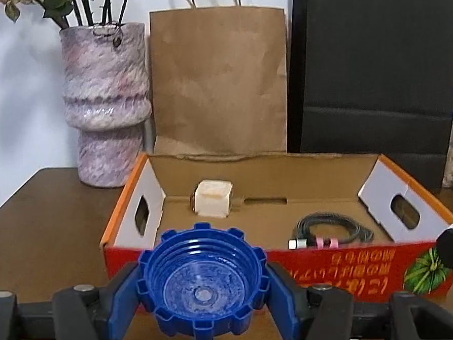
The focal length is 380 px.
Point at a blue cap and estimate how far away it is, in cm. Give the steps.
Pixel: (202, 284)
Endpoints: (139, 299), (264, 268)
Span in pixels = √((264 - 139)² + (299 - 268)²) = 129 px
Actual span ≈ 4.8 cm
Depth = focal length × actual span / span in pixels = 380 × 4.8 / 129 = 14.1 cm
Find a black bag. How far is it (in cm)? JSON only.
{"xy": [374, 43], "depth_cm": 46.9}
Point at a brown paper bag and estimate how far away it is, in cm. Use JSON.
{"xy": [216, 60], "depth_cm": 53.4}
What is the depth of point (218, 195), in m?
0.462
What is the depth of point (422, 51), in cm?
46.3
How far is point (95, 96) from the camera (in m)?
0.489
